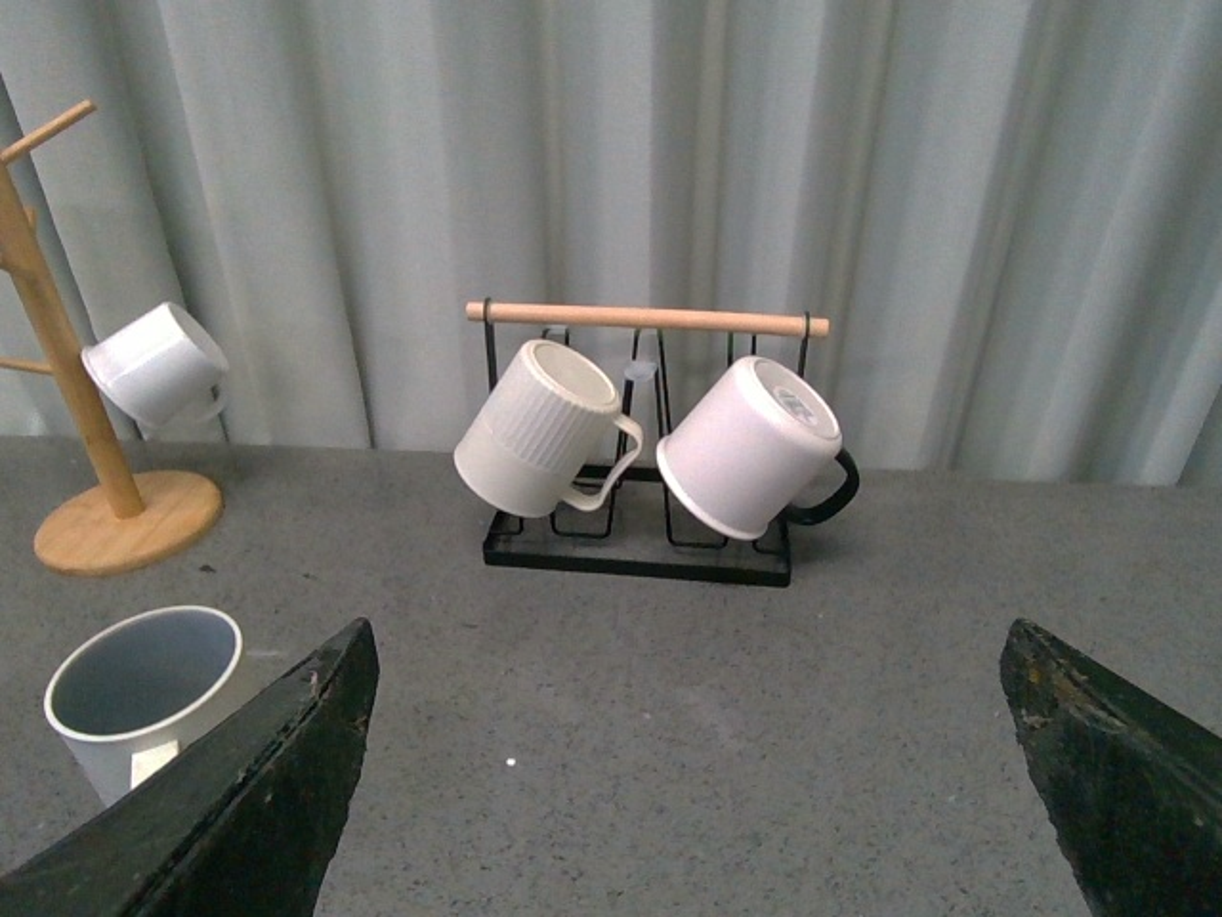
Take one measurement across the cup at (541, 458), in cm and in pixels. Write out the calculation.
True size ≈ 11.3 cm
Edge pixels: (508, 510), (599, 369)
Size in the image = sqrt((599 - 508)^2 + (510 - 369)^2) = 168 px
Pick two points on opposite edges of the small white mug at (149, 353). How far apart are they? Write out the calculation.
True size ≈ 6.6 cm
Edge pixels: (129, 324), (184, 405)
Size in the image = sqrt((184 - 129)^2 + (405 - 324)^2) = 98 px
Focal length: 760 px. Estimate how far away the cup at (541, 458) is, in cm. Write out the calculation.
Distance = focal length * true size / size in the image = 760 * 11.3 / 168 = 51.1 cm
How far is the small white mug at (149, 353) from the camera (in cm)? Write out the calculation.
Distance = focal length * true size / size in the image = 760 * 6.6 / 98 = 51.2 cm
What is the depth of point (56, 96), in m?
0.546
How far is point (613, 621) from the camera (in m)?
0.511
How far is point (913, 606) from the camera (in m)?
0.523
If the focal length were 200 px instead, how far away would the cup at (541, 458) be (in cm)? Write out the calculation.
Distance = focal length * true size / size in the image = 200 * 11.3 / 168 = 13.5 cm
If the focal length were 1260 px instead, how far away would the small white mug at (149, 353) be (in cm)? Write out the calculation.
Distance = focal length * true size / size in the image = 1260 * 6.6 / 98 = 84.9 cm
